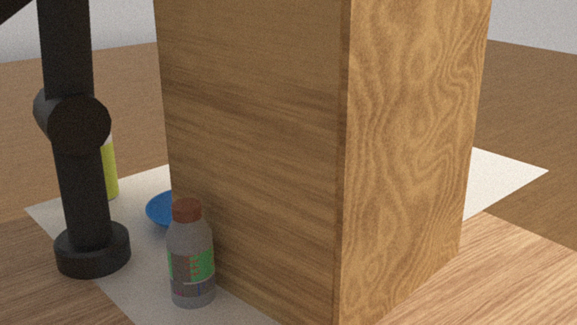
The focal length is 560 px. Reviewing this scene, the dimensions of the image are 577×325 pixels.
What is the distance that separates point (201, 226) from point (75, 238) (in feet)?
0.55

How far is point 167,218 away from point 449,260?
364 mm

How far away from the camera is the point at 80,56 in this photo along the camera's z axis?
55.4 cm

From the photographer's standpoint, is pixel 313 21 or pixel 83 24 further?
pixel 83 24

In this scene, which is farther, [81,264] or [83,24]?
[81,264]

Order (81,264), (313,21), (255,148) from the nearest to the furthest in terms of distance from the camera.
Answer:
(313,21)
(255,148)
(81,264)

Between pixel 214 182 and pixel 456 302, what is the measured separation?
282 millimetres

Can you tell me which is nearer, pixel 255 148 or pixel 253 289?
pixel 255 148

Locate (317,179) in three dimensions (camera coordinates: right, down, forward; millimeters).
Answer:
(24, 14, 462)

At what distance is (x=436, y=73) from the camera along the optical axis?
511 mm

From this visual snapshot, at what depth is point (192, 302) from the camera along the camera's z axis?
57.6 cm

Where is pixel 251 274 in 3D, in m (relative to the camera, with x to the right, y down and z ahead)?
(-0.037, 0.113, 0.567)

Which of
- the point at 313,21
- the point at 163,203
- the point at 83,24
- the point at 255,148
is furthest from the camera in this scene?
the point at 163,203

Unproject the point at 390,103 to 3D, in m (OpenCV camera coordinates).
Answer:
(0.085, -0.049, 0.467)

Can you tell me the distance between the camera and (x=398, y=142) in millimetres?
494

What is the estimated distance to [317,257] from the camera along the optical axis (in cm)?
49.1

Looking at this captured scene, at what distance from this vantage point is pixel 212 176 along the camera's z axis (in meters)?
0.56

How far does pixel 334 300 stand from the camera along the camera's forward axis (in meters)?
0.50

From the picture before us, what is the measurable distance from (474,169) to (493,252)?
247 millimetres

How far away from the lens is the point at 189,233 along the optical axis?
1.806ft

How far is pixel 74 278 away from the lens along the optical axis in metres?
0.63

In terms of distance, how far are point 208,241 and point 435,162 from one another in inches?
9.43

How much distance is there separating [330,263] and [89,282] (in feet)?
0.98
